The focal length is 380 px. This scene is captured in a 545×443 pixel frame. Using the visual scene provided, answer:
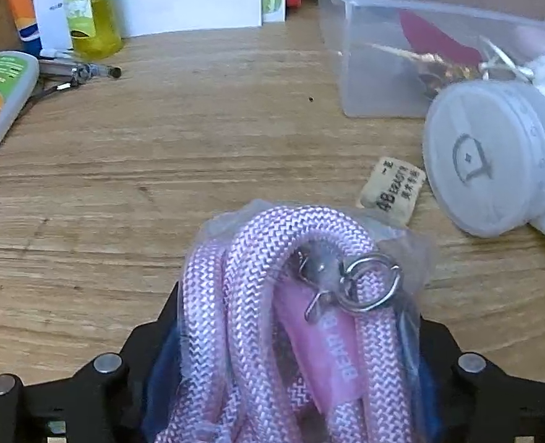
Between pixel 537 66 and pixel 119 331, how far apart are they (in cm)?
20.5

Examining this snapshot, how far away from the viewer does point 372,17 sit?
158 mm

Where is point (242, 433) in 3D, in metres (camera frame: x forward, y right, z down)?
(0.085, -0.008, 0.053)

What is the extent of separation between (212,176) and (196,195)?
14mm

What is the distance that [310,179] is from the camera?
0.179 m

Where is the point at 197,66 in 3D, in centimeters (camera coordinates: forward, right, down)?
(25.5, -5.6, -11.1)

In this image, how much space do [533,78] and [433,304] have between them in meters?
0.104

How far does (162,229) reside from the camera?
0.530ft

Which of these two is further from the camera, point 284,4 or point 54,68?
point 284,4

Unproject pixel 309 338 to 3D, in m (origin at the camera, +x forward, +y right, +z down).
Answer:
(0.097, 0.010, 0.031)

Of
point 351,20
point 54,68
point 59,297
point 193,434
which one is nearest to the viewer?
point 193,434

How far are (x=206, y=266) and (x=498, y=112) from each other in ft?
0.374

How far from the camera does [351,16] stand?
15.8 centimetres

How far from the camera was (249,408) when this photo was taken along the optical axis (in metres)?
0.087

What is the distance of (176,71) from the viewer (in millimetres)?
253

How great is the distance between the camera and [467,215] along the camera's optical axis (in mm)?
148

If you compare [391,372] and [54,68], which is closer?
[391,372]

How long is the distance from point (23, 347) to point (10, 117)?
0.167 meters

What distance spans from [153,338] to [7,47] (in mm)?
328

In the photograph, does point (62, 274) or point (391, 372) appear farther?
point (62, 274)

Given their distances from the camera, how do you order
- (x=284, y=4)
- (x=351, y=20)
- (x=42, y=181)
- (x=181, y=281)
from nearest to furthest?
(x=181, y=281) < (x=351, y=20) < (x=42, y=181) < (x=284, y=4)

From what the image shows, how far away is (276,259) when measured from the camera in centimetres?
10.4

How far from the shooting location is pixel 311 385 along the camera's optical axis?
92 millimetres
